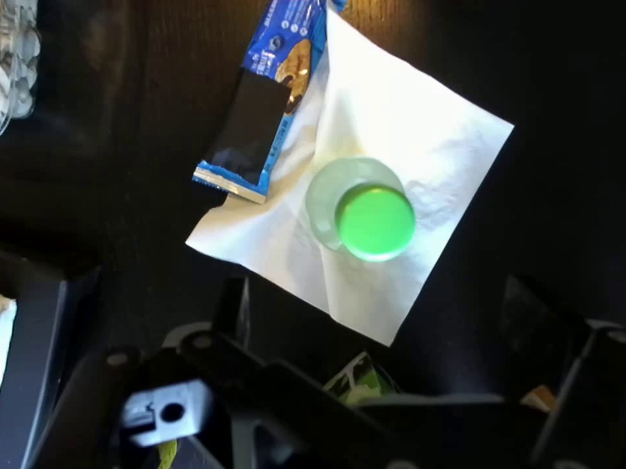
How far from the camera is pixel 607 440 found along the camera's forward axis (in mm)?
77

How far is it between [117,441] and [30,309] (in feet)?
0.811

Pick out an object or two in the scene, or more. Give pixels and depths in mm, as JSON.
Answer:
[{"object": "blue wrapped bar", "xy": [259, 116], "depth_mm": 306}]

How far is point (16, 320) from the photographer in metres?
0.290

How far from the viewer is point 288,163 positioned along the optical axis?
1.037 feet

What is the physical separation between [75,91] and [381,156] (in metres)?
0.207

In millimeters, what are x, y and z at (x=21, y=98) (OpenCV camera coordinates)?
(-180, -84, 287)

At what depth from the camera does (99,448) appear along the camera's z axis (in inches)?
3.13

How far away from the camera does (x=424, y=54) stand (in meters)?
0.311

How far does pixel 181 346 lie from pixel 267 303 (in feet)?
0.729

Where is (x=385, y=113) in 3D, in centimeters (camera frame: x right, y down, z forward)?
(4.4, -7.4, 29.4)

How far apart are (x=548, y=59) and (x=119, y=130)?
0.282 meters

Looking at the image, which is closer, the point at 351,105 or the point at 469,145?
the point at 351,105

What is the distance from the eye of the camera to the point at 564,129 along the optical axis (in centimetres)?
31.8

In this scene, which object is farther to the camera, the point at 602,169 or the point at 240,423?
the point at 602,169

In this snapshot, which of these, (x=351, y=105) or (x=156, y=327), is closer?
(x=351, y=105)

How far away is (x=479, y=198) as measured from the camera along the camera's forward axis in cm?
32.3

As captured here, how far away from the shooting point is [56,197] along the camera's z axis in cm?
32.3
